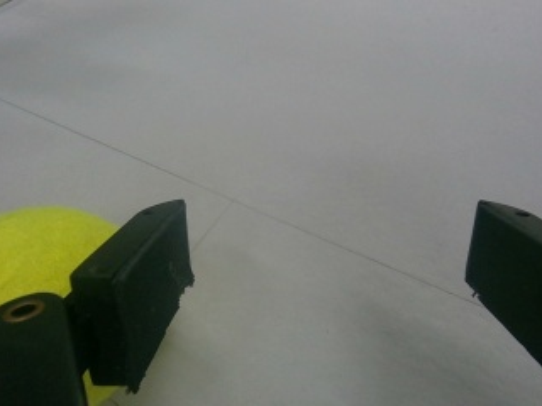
Q: How far from the camera would you say the ball at (12, 254) is? (Unit: cm) Write numbers in words.
A: eleven centimetres
Q: I'd like the distance from the camera to the spot at pixel (121, 298). (Unit: cm) Write numbers in words.
A: seven centimetres
Q: Do you think the spot at pixel (34, 173) or the spot at pixel (310, 32) is closer to the camera?
A: the spot at pixel (34, 173)
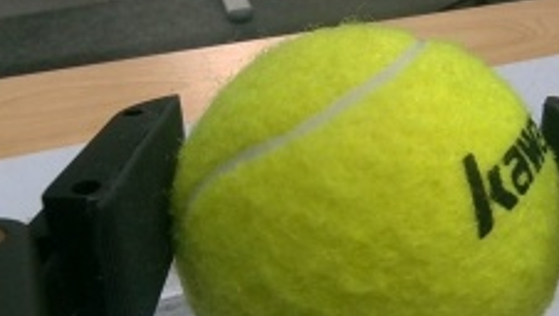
Q: How far from the camera would you say the fuzzy yellow tennis ball at (369, 218) is? (Unit: cm) Write numbers in words.
A: six centimetres
Q: I'd like the distance from the camera to the spot at pixel (396, 82). (Unit: cm) Write numbers in words.
A: six centimetres
